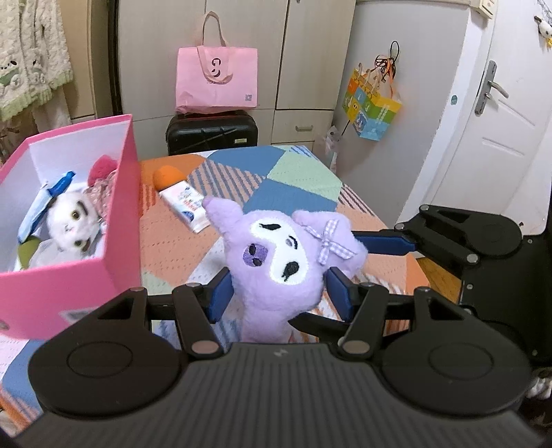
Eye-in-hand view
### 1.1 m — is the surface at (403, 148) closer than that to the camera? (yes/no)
yes

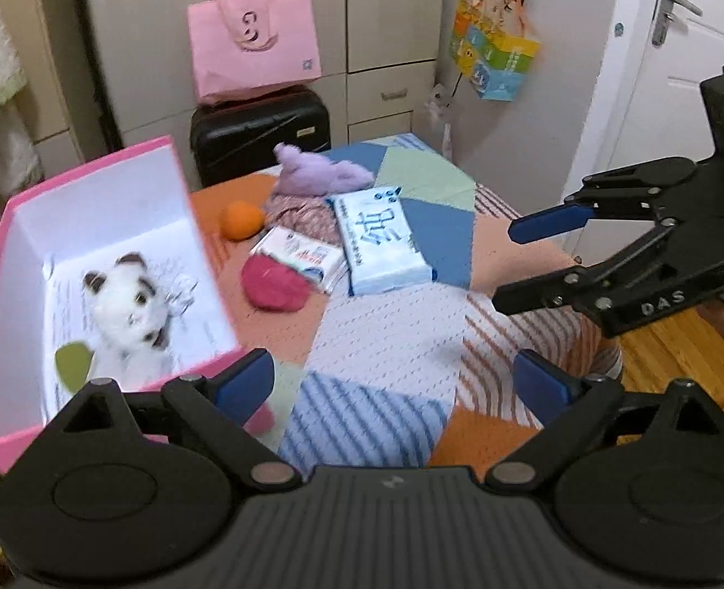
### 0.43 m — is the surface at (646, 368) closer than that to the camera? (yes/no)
no

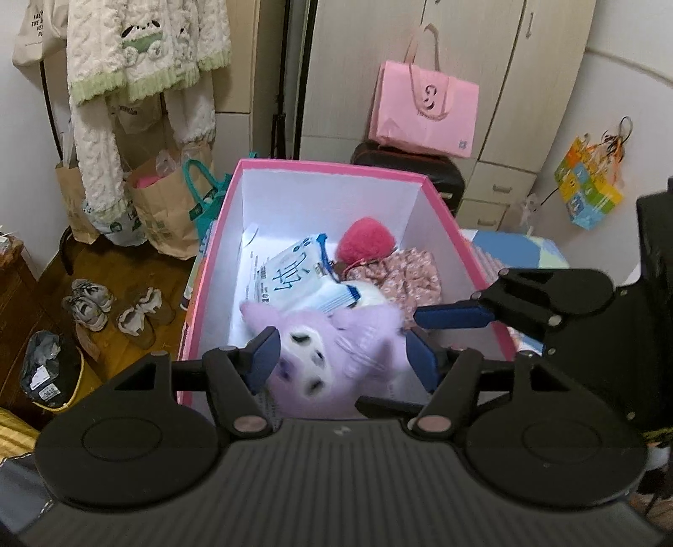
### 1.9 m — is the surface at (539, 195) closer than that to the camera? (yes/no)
yes

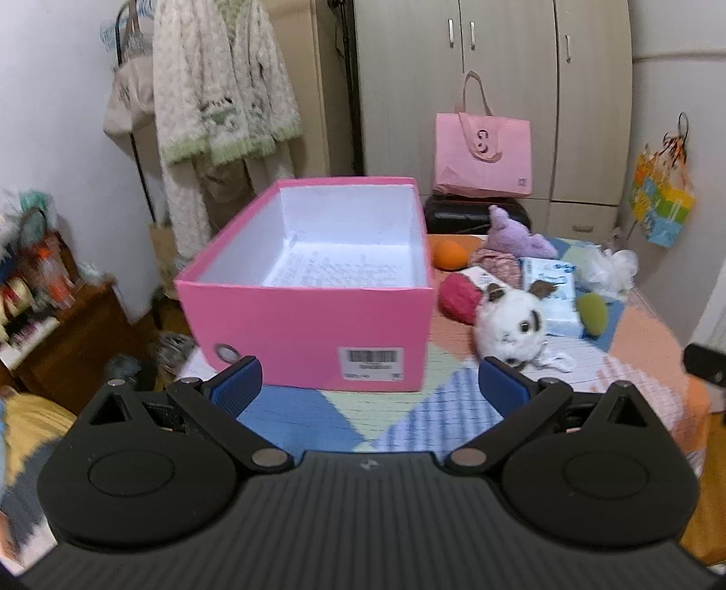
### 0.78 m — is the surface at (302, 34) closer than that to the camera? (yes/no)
no

